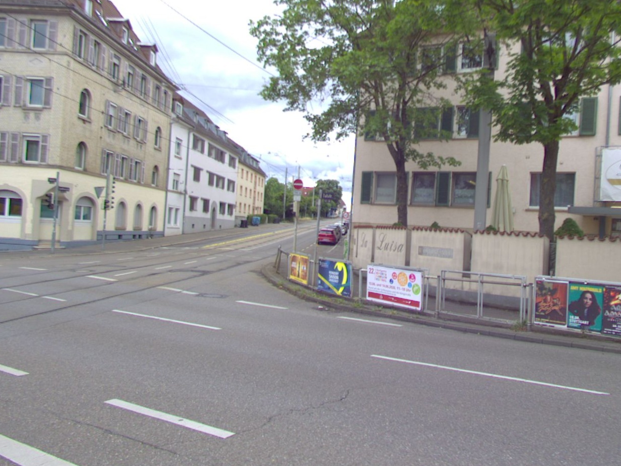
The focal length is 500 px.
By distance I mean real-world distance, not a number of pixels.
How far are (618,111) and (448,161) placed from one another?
6.86m

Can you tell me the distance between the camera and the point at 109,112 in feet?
111

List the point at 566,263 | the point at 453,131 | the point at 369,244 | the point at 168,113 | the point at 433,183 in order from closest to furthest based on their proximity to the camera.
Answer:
the point at 566,263 < the point at 369,244 < the point at 453,131 < the point at 433,183 < the point at 168,113

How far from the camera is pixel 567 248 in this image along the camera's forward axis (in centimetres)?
1083

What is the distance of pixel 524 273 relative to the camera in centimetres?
1160

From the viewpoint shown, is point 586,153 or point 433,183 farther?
point 433,183

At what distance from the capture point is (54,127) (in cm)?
2925

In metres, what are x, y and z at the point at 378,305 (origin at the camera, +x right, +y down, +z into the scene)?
(1.75, 1.79, 12.83)

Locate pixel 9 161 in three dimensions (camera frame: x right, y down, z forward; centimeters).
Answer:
(-1655, -386, 2949)

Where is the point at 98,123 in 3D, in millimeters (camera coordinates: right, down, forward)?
(-13147, -6688, 32640)

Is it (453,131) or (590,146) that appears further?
(453,131)

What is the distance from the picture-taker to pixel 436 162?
19.3 meters

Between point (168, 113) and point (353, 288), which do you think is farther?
point (168, 113)

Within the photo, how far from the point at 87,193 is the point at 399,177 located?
19767mm

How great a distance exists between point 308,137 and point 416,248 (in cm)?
778

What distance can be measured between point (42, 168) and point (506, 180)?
24.9 meters

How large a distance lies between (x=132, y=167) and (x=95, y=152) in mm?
4766

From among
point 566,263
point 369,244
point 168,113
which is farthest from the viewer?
point 168,113

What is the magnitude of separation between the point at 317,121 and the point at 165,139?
25.5 m

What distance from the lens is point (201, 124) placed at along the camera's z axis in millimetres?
54458

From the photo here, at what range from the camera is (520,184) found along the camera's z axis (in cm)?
2033

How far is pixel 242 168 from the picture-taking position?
79839 mm

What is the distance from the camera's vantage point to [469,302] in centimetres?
1294
